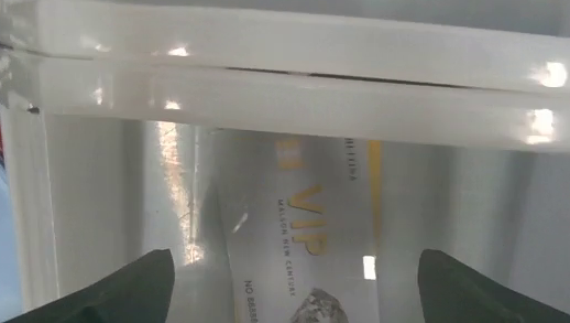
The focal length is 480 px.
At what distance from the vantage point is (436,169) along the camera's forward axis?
17.7cm

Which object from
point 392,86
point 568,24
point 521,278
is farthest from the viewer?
point 521,278

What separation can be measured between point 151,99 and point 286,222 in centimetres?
10.4

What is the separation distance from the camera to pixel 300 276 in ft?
0.631

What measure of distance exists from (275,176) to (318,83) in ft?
0.312

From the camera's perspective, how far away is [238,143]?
180 mm

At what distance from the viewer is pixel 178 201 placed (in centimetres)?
18.7

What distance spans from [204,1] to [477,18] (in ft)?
0.306

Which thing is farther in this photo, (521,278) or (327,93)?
(521,278)

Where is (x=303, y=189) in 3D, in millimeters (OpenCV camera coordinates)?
(7, 11, 183)

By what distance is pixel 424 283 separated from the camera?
141 mm

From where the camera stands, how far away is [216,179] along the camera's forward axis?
18.4cm

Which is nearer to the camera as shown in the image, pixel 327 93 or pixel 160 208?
pixel 327 93

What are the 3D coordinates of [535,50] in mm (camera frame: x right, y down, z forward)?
(45, -20, 85)

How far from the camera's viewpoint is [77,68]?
0.092 meters

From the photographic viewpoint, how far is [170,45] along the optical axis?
9.0 cm

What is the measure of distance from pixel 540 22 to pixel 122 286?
0.509 ft

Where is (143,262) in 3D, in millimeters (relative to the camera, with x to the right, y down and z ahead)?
(-38, 27, 127)

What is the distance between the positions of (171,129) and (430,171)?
9.8 cm

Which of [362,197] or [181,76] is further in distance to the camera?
[362,197]

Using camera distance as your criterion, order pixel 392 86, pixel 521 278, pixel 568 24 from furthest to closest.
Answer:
1. pixel 521 278
2. pixel 568 24
3. pixel 392 86

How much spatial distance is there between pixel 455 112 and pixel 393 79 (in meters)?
0.014

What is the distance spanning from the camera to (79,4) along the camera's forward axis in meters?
0.090
